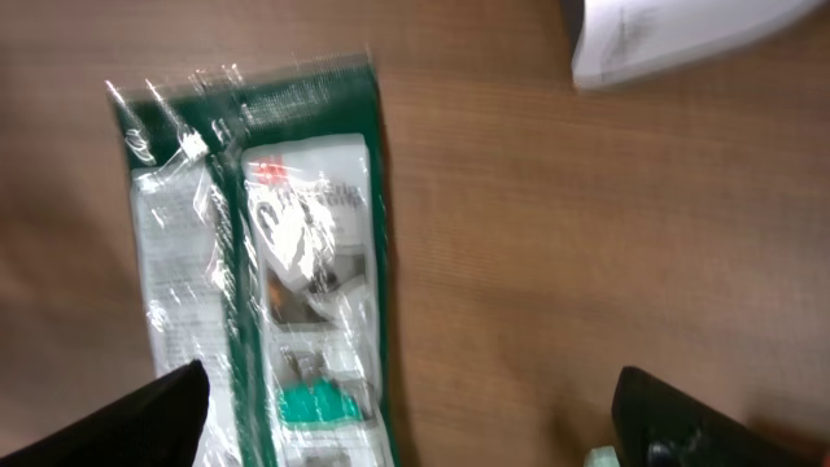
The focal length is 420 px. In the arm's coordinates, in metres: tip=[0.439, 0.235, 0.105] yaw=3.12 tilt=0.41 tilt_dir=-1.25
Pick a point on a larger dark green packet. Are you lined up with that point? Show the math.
Larger dark green packet: pixel (254, 155)
Where the gripper would land: (445, 292)
Offset right in the picture ≈ -0.093 m
Offset up in the picture ≈ 0.067 m
Picture right, in the arm's axes = (cos(yaw), sin(yaw)) = (cos(3.12), sin(3.12)) = (-1.000, 0.022)
Picture up, in the arm's axes = (-sin(yaw), cos(yaw)) = (-0.022, -1.000)
Move = offset right · picture right + offset up · picture up = -0.093 · (-1.000, 0.022) + 0.067 · (-0.022, -1.000) = (0.092, -0.069) m
Goal = tip + move = (0.439, 0.235) + (0.092, -0.069) = (0.531, 0.166) m
Length of the move = √(0.092² + (-0.069)²) = 0.115 m
Lined up (within 0.02 m)? 0.115 ≥ 0.02, so no
